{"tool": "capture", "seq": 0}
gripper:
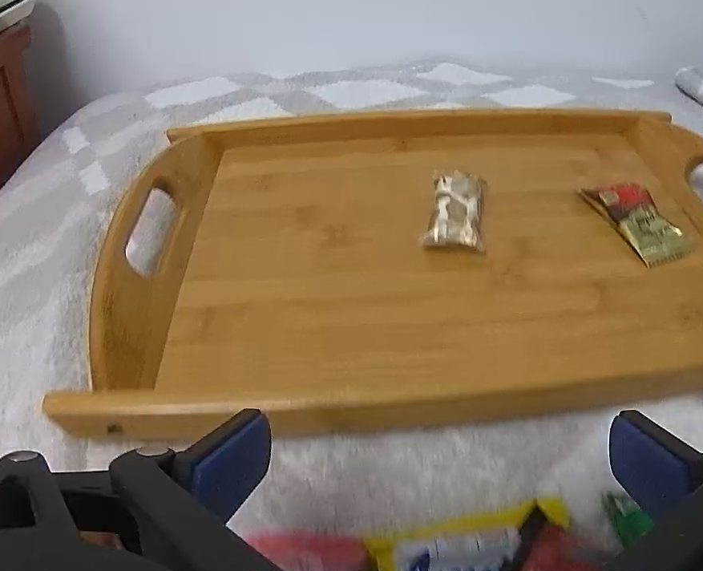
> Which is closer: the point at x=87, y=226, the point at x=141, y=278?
the point at x=141, y=278
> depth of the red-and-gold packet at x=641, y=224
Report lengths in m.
0.309 metres
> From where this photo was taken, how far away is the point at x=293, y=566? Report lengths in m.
0.188 metres
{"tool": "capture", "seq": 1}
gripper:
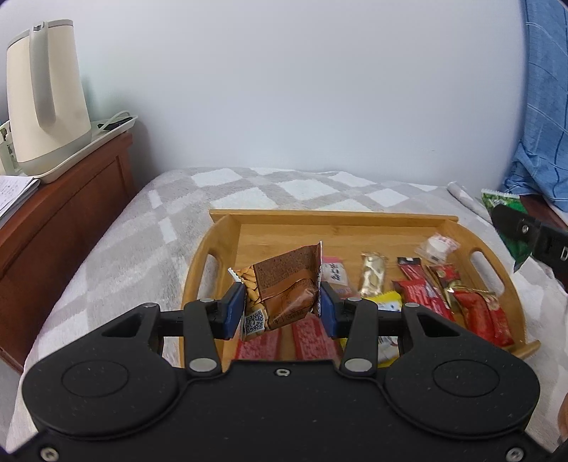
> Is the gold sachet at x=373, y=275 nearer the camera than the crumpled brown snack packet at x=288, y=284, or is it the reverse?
the crumpled brown snack packet
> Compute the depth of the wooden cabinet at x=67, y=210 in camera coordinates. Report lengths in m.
0.316 metres
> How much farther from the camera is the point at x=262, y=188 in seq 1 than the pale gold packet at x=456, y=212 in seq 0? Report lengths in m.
0.149 metres
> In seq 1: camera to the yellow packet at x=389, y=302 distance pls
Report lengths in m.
0.232 metres
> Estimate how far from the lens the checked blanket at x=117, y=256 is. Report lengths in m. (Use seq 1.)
0.322 metres
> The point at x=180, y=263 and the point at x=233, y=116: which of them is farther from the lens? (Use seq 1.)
the point at x=233, y=116
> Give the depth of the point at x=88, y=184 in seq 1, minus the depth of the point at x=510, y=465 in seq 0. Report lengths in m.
0.140 metres
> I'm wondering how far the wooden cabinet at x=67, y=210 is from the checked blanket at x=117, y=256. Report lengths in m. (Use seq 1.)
0.124 metres
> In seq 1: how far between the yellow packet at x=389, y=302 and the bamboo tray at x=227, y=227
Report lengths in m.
0.207 metres
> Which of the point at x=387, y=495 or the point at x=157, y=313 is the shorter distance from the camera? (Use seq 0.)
the point at x=387, y=495
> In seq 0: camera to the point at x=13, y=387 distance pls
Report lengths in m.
0.277 metres
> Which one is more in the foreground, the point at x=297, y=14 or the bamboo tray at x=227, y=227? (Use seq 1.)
the bamboo tray at x=227, y=227
